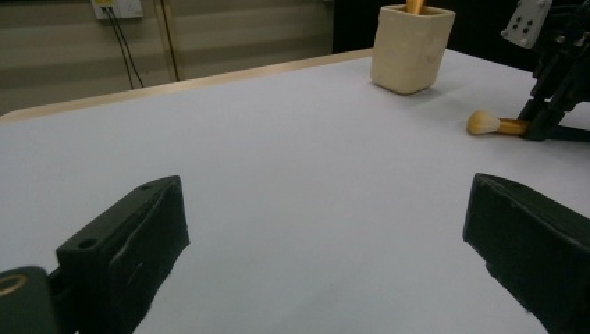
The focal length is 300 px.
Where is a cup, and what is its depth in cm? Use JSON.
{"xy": [409, 46], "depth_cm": 40.2}
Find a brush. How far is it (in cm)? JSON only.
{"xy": [487, 124], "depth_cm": 35.1}
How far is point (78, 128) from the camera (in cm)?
34.2
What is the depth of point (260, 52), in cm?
167.0
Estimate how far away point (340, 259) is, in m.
0.209
